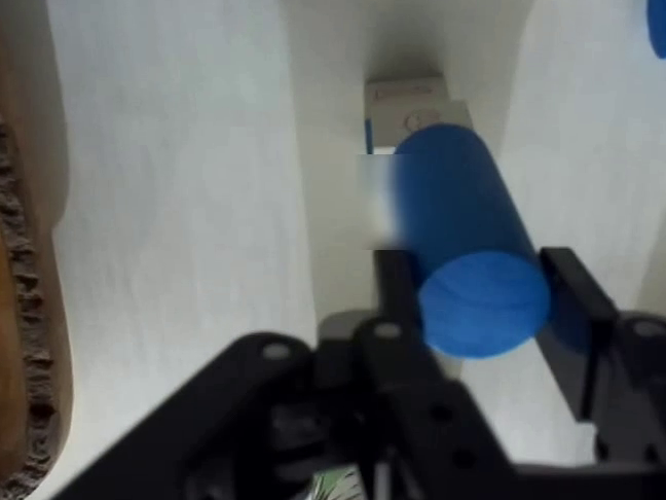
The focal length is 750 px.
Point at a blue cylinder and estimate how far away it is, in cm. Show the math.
Location: (468, 245)
Opposite edges: (411, 254), (523, 226)
Span in pixels = √((523 − 411)² + (254 − 226)²) = 115 px
Physical span ≈ 2.5 cm
Distance from the camera = focal length × physical span / span in pixels = 750 × 2.5 / 115 = 16.3 cm
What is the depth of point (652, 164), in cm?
28.1
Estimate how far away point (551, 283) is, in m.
0.16
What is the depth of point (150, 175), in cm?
28.9
